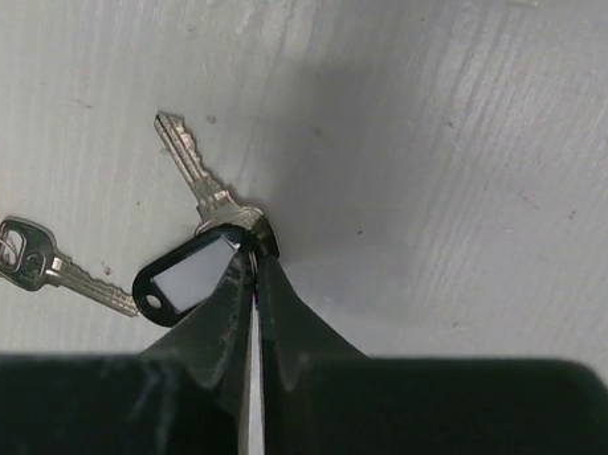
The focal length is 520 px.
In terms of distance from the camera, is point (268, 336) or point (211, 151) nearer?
point (268, 336)

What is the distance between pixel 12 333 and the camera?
0.587 ft

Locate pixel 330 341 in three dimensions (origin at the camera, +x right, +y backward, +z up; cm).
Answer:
(0.4, -8.8, -1.9)

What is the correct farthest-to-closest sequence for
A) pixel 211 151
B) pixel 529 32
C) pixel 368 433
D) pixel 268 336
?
pixel 211 151, pixel 529 32, pixel 268 336, pixel 368 433

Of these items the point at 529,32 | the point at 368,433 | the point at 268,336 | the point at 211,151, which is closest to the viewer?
the point at 368,433

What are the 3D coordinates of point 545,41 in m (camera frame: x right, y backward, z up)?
(0.055, -0.121, 0.043)

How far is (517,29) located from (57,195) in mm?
134

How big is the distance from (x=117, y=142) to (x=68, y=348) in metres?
0.082

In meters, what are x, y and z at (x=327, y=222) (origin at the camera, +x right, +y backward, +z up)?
(0.006, -0.146, 0.001)

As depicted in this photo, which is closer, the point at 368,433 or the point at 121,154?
the point at 368,433

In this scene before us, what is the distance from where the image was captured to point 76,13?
5.12 inches

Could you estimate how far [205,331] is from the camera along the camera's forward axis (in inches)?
3.51

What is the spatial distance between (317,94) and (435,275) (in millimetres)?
61

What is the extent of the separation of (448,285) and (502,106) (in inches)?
2.02

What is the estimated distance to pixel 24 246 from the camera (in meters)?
0.162

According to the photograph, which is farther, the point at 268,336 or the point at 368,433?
the point at 268,336

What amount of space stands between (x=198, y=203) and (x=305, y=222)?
0.032m

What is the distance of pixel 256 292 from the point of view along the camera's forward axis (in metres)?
0.121

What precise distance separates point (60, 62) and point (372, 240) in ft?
0.329

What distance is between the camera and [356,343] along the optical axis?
0.531 ft

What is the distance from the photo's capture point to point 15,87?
0.141m

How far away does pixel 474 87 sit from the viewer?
0.127 metres

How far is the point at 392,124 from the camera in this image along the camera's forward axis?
0.133 m
